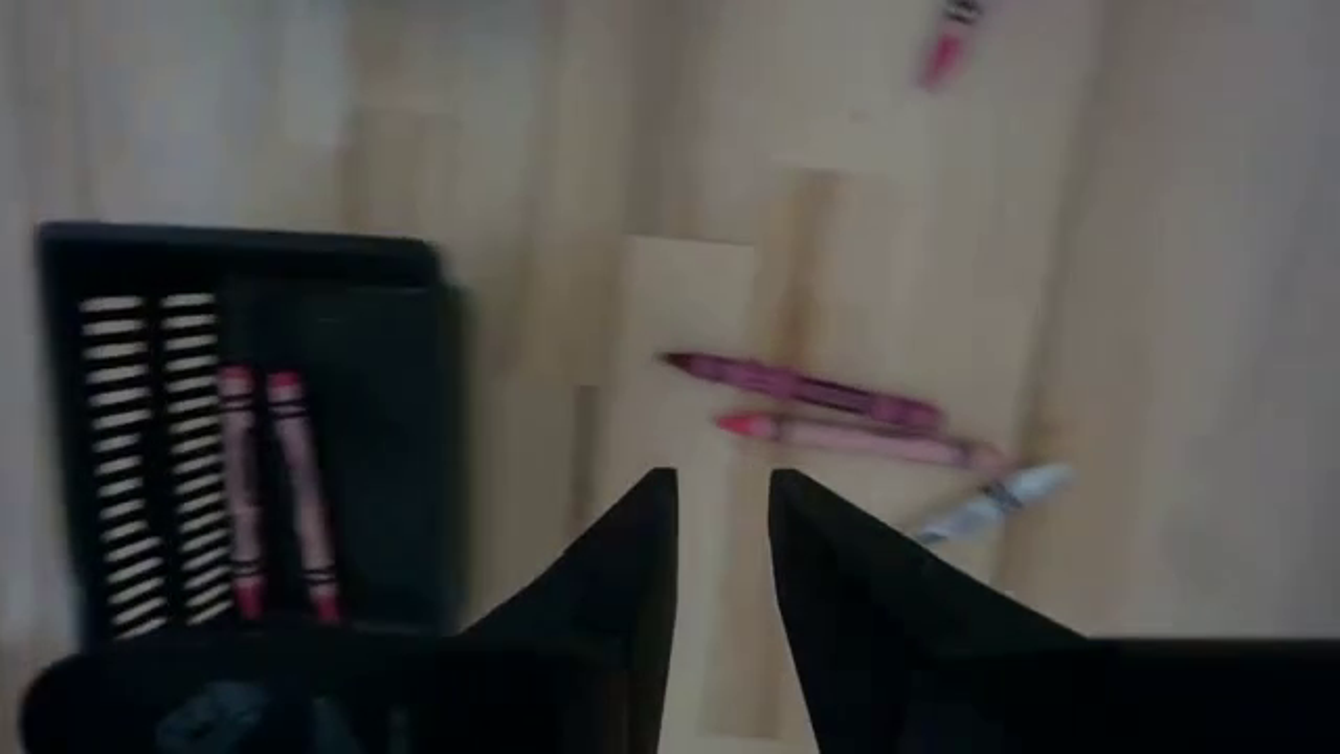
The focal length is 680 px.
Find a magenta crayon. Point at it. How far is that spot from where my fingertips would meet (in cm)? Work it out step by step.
Where the fingertips would meet: at (737, 501), depth ≈ 11.0 cm
Magenta crayon: at (901, 411), depth ≈ 21.8 cm
Forward = object depth - fingertip depth = 21.8 - 11.0 = 10.8 cm
Right of the fingertips ≈ 6.3 cm
Down from the fingertips ≈ -1.0 cm
Total distance = √(forward² + right² + down²) = √(10.8² + 6.3² + (-1.0)²) = 12.5 cm
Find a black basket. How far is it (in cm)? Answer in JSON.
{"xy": [174, 300], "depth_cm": 21.2}
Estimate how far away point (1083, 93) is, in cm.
20.2
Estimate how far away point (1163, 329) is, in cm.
21.3
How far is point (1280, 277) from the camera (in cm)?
20.8
